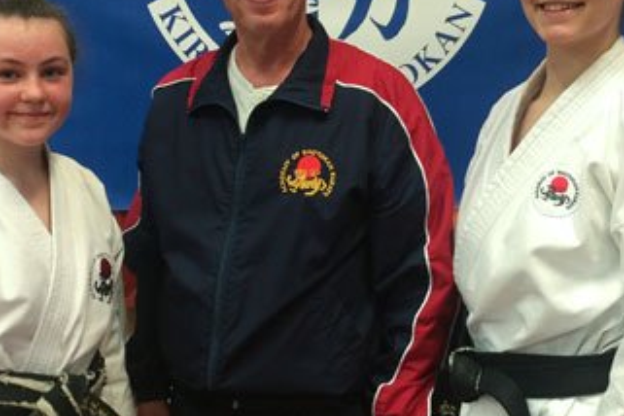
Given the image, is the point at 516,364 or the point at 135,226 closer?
the point at 516,364

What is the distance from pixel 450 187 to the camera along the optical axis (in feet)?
5.61

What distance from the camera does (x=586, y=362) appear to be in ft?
4.56

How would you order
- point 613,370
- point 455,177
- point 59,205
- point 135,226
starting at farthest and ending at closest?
1. point 455,177
2. point 135,226
3. point 59,205
4. point 613,370

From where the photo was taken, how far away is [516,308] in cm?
143

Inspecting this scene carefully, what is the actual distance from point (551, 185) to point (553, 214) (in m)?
0.05

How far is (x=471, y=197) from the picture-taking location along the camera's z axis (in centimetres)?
157

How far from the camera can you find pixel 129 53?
2200 millimetres

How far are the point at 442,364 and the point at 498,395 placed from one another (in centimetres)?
27

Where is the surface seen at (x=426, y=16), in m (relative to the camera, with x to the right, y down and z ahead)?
(0.30, -0.51, 2.26)

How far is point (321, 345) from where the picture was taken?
1645mm

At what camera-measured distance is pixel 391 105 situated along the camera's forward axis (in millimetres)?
1693

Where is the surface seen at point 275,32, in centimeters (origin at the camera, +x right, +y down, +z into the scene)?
(-7, -35, 169)

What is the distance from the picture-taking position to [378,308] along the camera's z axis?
173 centimetres

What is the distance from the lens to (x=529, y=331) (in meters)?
1.41

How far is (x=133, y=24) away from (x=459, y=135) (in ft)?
3.03

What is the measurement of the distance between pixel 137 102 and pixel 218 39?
0.27 meters

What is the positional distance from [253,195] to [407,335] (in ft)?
1.34

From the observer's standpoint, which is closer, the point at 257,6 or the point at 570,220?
the point at 570,220

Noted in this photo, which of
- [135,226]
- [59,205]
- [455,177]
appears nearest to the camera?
[59,205]

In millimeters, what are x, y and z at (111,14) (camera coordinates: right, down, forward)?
(-518, -499, 2172)

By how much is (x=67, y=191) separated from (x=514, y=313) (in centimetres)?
86

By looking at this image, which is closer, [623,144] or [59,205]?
[623,144]
